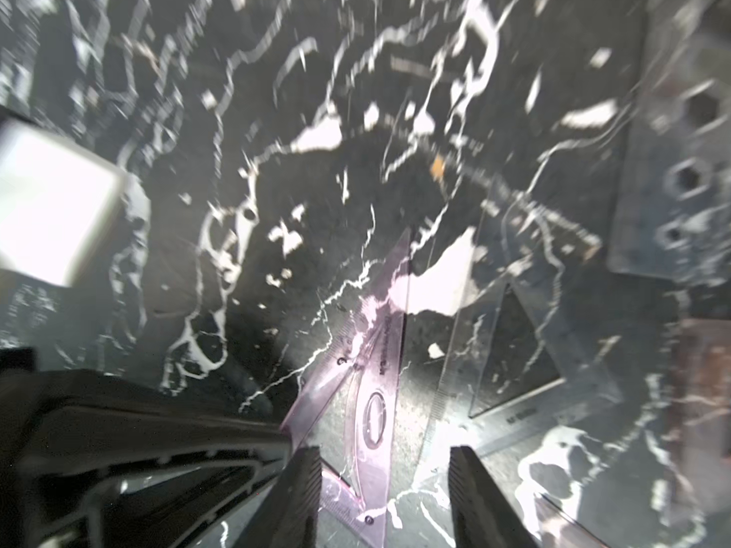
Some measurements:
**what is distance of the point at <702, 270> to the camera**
Approximately 10.6 centimeters.

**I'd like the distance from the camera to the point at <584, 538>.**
Approximately 12.3 centimeters.

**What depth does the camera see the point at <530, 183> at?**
Approximately 11.9 centimeters.

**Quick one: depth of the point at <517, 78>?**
Approximately 11.8 centimeters.

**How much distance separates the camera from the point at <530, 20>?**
Approximately 11.5 centimeters.

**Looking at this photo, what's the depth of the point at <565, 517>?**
Approximately 12.5 centimeters.

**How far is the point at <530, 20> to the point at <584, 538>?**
Approximately 18.0 centimeters.

